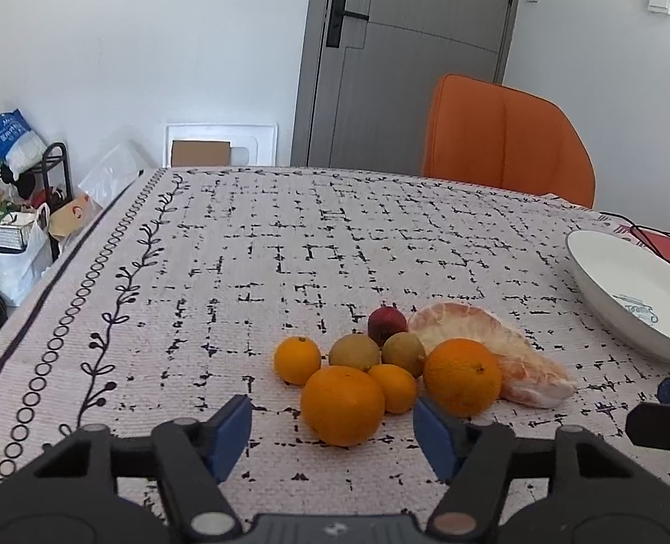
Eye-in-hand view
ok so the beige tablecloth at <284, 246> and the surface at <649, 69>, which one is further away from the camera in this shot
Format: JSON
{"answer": "surface at <649, 69>"}
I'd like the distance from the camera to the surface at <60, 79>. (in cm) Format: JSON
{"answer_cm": 131.3}
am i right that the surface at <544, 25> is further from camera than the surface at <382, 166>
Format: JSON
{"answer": false}
